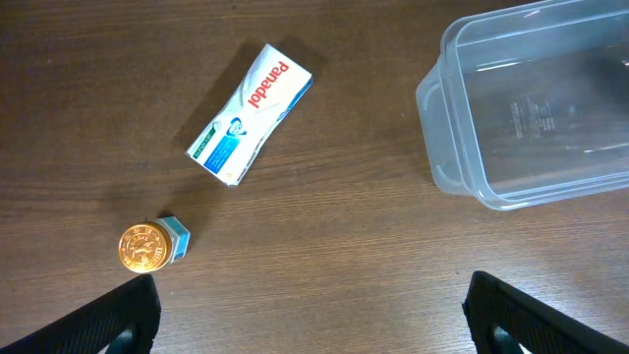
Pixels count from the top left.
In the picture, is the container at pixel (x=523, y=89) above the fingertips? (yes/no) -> Yes.
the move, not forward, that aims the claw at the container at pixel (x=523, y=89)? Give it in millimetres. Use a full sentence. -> For the TCP to aim directly at the container at pixel (x=523, y=89), the required in-plane correction is 205mm to the right and 13mm up.
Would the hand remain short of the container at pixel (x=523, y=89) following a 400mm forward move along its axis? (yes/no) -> No
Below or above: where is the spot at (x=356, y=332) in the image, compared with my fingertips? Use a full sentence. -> The spot at (x=356, y=332) appears below the fingertips in the image.
